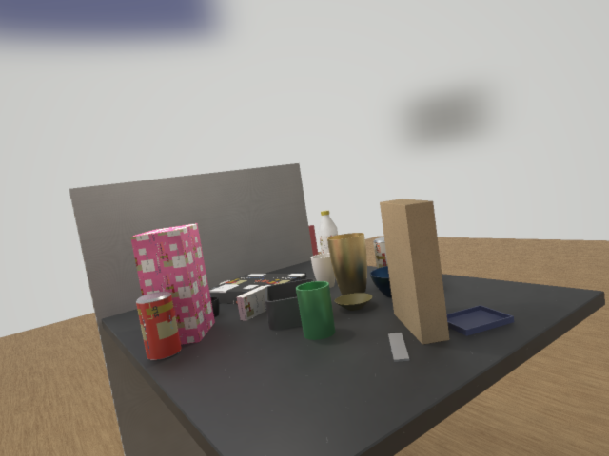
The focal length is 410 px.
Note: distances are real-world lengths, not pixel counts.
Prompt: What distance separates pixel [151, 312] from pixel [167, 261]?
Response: Approx. 11.3 centimetres.

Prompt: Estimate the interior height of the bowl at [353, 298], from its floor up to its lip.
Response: Approx. 1.9 centimetres.

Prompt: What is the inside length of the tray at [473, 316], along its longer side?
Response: Approx. 9.5 centimetres.

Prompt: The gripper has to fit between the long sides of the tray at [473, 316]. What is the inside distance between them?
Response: Approx. 7.8 centimetres.

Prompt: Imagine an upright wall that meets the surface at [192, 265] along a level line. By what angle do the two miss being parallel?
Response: Approx. 0°.

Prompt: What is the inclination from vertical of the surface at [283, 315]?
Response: Approx. 0°.

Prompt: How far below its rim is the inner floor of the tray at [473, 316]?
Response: Approx. 0.8 centimetres.

